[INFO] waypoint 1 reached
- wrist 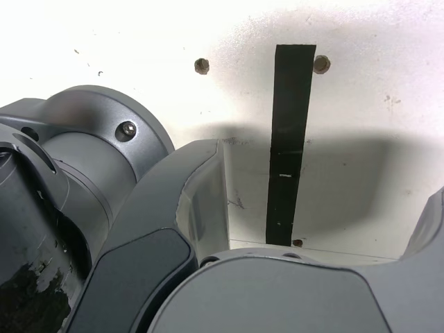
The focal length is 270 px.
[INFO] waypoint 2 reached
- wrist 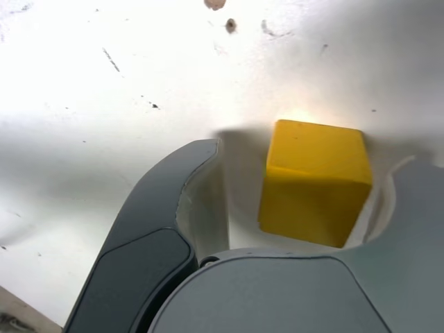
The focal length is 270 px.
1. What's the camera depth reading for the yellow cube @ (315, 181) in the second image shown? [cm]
Maybe 10.5 centimeters.
